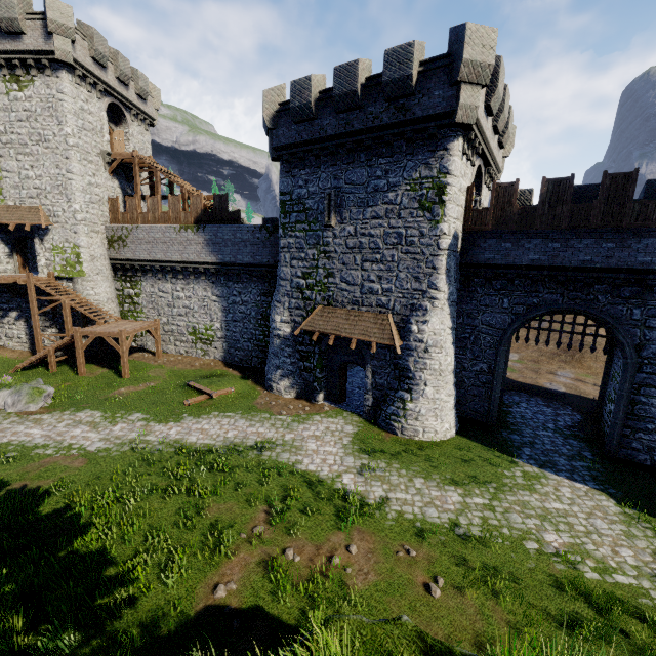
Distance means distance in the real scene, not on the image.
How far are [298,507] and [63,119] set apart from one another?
28611 millimetres

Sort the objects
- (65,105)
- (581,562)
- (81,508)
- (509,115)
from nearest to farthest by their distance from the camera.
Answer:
(581,562) < (81,508) < (509,115) < (65,105)

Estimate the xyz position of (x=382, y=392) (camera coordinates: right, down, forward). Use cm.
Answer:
(289, 337, 1727)

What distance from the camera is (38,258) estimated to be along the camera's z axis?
24.0 metres

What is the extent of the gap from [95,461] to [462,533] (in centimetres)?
1401

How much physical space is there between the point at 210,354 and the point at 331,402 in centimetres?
1125

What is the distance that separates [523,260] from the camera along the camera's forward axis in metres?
15.4

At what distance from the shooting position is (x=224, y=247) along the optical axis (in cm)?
2286

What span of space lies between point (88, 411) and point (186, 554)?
11.9 metres

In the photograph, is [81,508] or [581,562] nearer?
[581,562]

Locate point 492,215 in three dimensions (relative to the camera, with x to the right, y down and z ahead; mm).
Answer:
(7813, -5331, 15578)

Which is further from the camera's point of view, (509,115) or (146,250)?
(146,250)

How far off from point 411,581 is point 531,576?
3.37 m

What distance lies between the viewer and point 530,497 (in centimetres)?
1209

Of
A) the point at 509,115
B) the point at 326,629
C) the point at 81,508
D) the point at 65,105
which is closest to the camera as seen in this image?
the point at 326,629

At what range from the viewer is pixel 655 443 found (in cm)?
1415

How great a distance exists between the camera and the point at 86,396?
62.7ft

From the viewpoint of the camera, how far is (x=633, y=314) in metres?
13.9

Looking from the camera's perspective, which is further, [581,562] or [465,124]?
[465,124]

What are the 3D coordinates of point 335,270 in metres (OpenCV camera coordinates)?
(0.42, -3.13, 17.73)

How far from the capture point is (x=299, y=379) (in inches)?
792

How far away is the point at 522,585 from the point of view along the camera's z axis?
8.72 m

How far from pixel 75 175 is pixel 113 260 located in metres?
6.26
